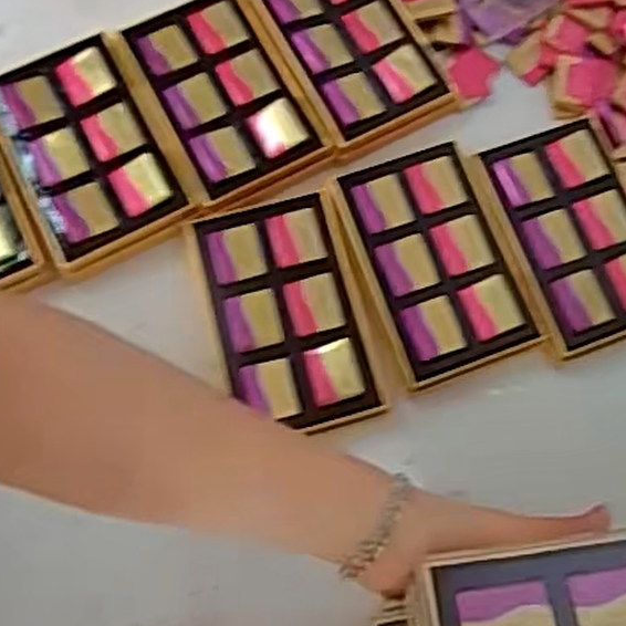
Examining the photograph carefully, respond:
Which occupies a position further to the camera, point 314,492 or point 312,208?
point 312,208

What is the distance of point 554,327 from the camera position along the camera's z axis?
0.581 metres

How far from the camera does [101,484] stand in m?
0.382

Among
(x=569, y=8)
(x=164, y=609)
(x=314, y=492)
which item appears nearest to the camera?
(x=314, y=492)

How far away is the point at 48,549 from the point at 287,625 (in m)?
0.166

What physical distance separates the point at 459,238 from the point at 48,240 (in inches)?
11.42

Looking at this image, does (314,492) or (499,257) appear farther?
(499,257)

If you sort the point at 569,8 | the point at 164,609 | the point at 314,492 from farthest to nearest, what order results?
the point at 569,8, the point at 164,609, the point at 314,492

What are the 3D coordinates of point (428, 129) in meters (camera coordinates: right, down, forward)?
(0.090, -0.143, 0.642)

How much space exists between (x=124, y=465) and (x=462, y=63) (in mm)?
442

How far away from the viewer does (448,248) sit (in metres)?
0.598

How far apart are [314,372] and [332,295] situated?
5.5 cm

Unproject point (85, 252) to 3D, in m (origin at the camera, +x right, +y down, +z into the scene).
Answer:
(-0.158, -0.044, 0.604)

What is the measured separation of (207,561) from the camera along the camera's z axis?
583 millimetres

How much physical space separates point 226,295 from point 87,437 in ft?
0.791

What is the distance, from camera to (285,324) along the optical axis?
589mm

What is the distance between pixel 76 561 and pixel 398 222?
1.029 ft

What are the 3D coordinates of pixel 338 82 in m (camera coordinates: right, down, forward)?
(0.020, -0.177, 0.634)

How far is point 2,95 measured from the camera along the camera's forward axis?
2.083 ft

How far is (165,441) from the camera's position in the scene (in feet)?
1.225

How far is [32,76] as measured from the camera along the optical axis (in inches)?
25.29

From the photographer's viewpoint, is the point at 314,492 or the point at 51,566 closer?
the point at 314,492

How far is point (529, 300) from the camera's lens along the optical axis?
1.916 feet
